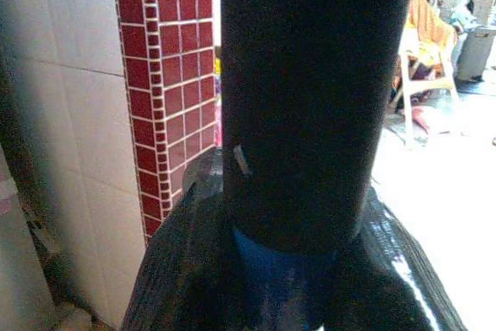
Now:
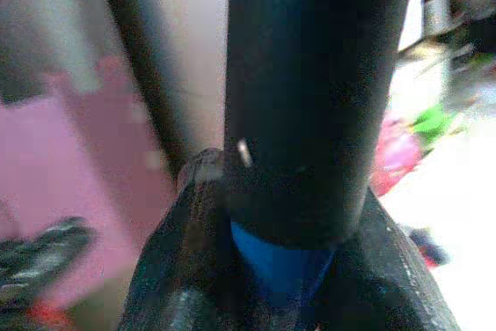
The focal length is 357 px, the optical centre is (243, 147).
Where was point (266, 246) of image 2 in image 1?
on the gripper
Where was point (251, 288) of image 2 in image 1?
on the gripper
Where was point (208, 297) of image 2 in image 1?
on the gripper
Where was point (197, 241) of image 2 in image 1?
on the gripper
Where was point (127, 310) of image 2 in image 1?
on the gripper
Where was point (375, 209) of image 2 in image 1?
on the gripper
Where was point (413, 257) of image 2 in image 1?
on the gripper
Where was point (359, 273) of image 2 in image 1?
on the gripper
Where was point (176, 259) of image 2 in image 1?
on the gripper
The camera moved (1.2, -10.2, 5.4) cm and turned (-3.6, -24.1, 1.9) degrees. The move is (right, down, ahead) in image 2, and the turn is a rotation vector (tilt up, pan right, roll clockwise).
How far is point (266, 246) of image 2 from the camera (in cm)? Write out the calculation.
Same point in image 1: it moves with the camera, so can't triangulate
Depth by eye ~ 5.8 cm
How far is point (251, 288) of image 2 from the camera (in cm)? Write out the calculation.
Same point in image 1: it moves with the camera, so can't triangulate
Depth by eye ~ 6.5 cm
